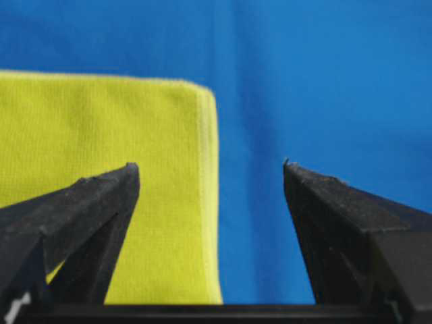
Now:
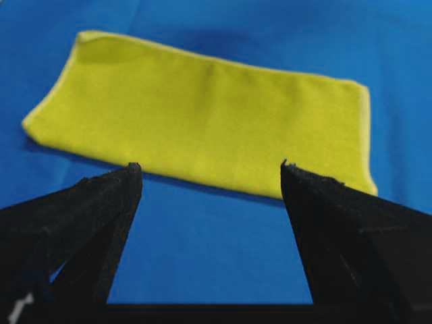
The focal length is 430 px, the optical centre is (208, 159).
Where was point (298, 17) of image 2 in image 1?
out of view
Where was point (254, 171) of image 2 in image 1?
out of view
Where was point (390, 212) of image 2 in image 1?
on the gripper
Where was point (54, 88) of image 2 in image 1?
out of view
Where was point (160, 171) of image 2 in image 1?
out of view
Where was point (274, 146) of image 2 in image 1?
hidden
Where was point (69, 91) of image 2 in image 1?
out of view
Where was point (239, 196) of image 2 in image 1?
out of view
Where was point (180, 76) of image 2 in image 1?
out of view
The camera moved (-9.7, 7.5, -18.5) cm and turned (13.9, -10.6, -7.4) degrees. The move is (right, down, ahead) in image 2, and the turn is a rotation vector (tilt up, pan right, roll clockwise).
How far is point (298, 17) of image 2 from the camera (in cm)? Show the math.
In image 1: out of view, so can't triangulate
Depth by eye ~ 45.7 cm
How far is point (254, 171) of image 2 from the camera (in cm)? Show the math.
In image 1: out of view, so can't triangulate
Depth by eye ~ 33.9 cm
